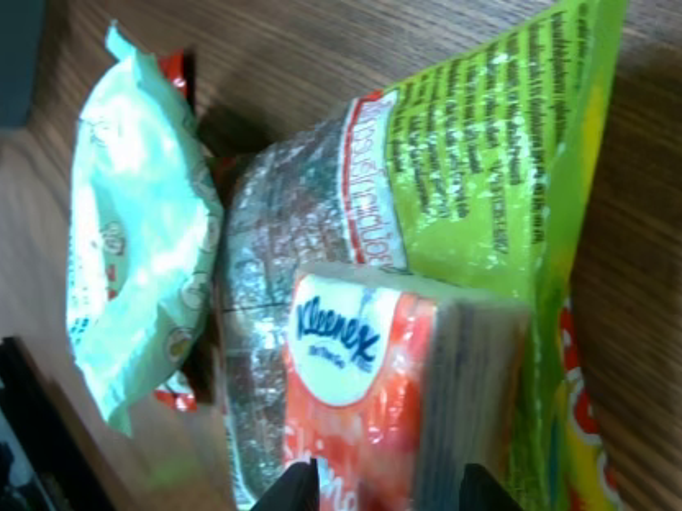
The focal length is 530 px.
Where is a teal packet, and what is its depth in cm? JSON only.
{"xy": [148, 210], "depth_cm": 17.1}
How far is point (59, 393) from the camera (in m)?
0.33
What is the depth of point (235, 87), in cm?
20.7
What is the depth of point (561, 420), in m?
0.11
